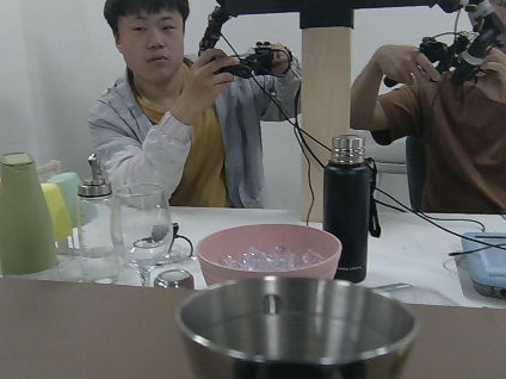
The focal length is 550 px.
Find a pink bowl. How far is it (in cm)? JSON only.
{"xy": [265, 236], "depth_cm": 83.7}
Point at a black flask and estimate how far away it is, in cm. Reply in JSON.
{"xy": [347, 171], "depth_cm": 80.9}
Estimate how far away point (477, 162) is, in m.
1.45
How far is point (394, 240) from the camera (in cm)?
103.1
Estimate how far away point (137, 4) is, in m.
1.18
